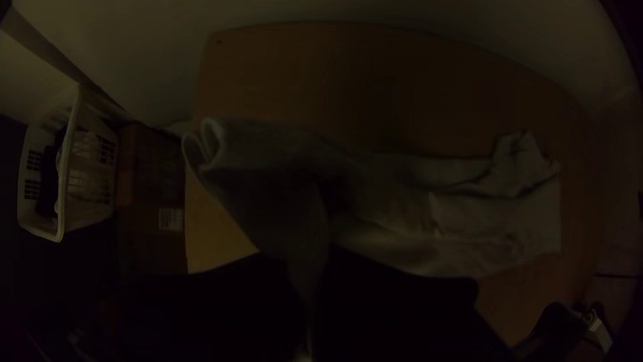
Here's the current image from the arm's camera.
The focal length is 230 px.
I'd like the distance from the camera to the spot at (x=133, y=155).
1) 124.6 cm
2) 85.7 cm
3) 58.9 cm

3)

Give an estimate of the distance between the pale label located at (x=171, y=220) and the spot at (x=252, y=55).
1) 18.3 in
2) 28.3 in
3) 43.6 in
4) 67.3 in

2)

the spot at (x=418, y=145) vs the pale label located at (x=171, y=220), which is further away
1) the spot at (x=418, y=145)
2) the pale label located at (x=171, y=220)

2)

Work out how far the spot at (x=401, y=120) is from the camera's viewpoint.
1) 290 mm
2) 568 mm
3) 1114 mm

1)

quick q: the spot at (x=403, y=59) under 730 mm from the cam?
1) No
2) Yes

2)

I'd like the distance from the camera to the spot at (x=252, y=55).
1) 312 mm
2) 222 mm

1)

